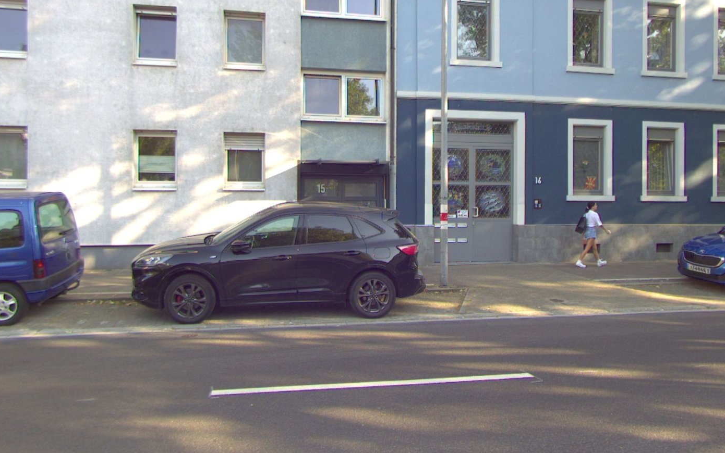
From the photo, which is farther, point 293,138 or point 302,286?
point 293,138

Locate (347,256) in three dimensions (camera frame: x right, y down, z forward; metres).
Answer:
(-0.23, 0.43, 7.78)

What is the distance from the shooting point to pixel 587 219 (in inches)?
503

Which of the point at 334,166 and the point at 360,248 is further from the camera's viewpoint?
the point at 334,166

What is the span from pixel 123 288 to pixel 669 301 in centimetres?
968

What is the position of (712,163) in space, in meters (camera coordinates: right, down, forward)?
(10.79, -1.86, 15.91)

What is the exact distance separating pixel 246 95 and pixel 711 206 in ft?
43.4

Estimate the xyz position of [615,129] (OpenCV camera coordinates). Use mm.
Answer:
(6874, -2563, 13964)

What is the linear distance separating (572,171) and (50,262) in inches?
489

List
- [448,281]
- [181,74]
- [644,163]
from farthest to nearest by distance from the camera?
[644,163], [181,74], [448,281]

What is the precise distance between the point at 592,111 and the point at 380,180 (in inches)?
241

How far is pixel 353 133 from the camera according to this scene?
12613mm

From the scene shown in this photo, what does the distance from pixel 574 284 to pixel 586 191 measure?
4.73 m

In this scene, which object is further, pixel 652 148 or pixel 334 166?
pixel 652 148

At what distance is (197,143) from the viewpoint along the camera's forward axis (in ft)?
38.8

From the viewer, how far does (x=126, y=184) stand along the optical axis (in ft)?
38.0

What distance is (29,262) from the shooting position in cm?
718

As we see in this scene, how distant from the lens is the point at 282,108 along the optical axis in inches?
478

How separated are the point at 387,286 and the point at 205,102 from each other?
22.0 ft

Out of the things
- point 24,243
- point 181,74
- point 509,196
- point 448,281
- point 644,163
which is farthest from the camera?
point 644,163

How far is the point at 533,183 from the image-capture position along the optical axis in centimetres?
1360

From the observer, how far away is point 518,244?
44.1 feet

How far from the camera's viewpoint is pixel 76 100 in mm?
11260
